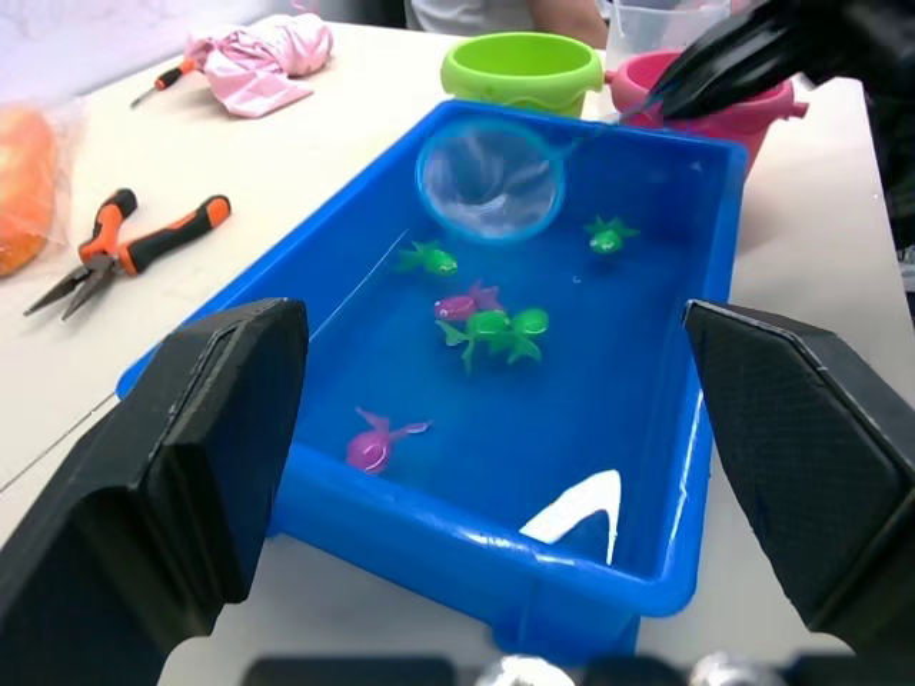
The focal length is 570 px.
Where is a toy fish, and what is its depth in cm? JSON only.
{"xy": [455, 307], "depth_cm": 31.0}
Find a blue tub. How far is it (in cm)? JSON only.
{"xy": [465, 560], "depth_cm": 16.0}
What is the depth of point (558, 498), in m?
0.232
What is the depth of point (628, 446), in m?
0.247
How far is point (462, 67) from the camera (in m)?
0.380
